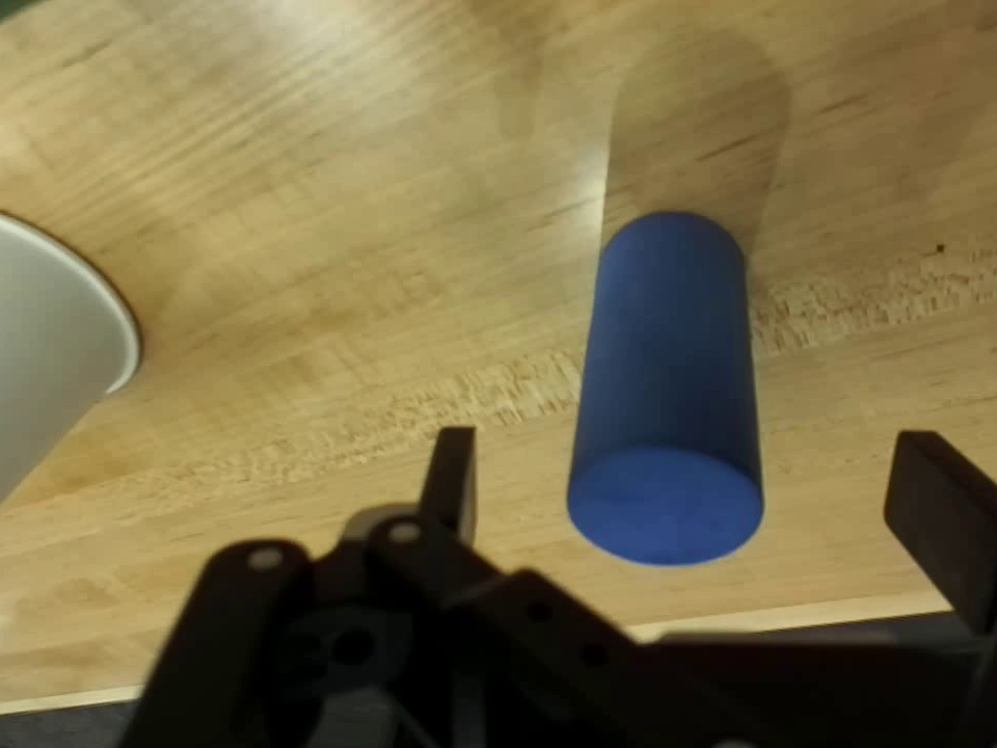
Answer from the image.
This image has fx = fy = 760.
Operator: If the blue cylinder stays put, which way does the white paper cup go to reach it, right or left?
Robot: Right
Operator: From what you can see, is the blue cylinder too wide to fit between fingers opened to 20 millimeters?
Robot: Yes
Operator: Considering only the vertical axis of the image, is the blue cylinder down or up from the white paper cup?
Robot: Down
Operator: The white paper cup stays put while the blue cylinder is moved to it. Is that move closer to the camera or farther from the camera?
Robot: Farther
